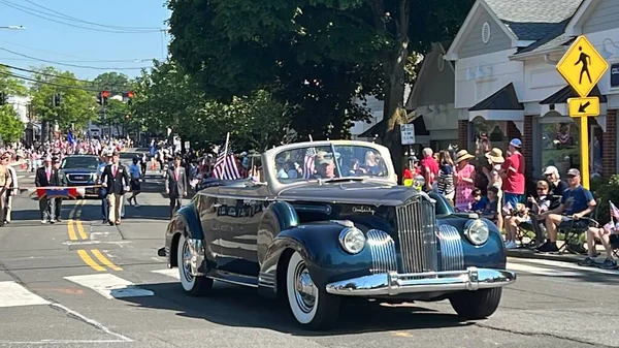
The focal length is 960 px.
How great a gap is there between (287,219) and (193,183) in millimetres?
21731

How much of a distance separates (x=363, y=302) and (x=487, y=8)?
19189 millimetres

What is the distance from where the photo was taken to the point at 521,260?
1633cm

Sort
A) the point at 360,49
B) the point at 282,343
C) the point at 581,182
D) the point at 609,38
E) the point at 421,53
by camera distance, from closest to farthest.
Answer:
1. the point at 282,343
2. the point at 581,182
3. the point at 609,38
4. the point at 360,49
5. the point at 421,53

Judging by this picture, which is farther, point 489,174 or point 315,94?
point 315,94

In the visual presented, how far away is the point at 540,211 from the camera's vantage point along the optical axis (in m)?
16.9

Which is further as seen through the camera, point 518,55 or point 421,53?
point 421,53

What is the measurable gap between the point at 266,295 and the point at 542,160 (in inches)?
725

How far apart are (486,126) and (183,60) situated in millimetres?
9831

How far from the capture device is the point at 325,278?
8625 mm

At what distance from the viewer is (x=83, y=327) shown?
941 centimetres

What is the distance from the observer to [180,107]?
171 ft

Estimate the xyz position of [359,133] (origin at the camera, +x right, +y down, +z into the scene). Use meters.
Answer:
(2.34, -1.88, 45.03)

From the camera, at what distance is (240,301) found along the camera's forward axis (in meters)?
11.5

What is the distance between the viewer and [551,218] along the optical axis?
52.6 ft

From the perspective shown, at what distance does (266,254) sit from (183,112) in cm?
4205

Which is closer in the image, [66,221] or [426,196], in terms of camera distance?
[426,196]

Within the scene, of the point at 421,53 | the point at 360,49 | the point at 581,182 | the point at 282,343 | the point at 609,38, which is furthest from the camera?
the point at 421,53

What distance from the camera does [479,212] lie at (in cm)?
1798

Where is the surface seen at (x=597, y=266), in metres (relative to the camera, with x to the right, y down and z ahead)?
(4.45, 1.43, 14.89)

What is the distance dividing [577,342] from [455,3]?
24404mm

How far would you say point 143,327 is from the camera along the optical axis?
9406 mm

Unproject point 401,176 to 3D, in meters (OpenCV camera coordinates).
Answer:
(2.87, 0.06, 30.00)
